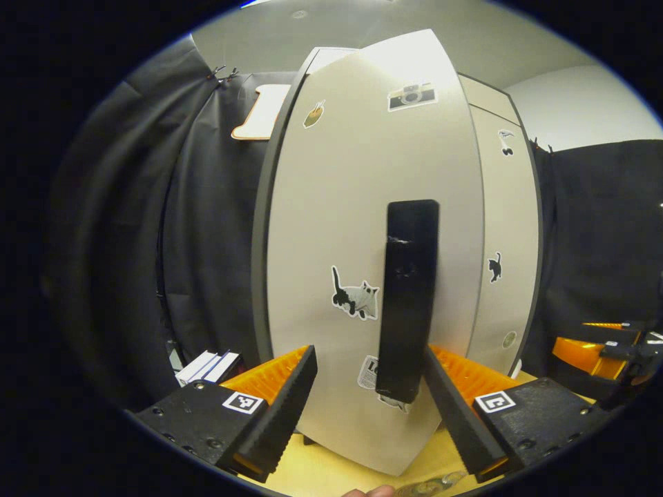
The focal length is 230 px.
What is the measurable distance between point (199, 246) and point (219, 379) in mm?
436

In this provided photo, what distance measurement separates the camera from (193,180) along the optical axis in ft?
1.861

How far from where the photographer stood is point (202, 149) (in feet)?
1.871

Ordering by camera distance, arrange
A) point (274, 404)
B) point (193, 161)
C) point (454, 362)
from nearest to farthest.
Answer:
point (274, 404), point (454, 362), point (193, 161)

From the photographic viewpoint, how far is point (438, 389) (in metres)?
0.086

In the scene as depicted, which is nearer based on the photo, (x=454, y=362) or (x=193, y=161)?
(x=454, y=362)

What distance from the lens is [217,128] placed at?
588mm

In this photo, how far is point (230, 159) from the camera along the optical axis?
0.600 meters

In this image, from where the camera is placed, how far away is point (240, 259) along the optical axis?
0.627m

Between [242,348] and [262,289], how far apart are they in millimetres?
533

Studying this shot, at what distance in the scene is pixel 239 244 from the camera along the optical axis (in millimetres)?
623

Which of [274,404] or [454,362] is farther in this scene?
[454,362]

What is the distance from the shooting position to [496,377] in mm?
69

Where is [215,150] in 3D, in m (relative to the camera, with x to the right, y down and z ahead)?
(-0.401, -0.363, 0.591)

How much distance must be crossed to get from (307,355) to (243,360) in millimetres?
500

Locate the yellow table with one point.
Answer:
[315,470]

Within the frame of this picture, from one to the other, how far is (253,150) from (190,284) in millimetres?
499

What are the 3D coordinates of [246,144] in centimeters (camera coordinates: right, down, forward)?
(-28.5, -37.1, 59.8)
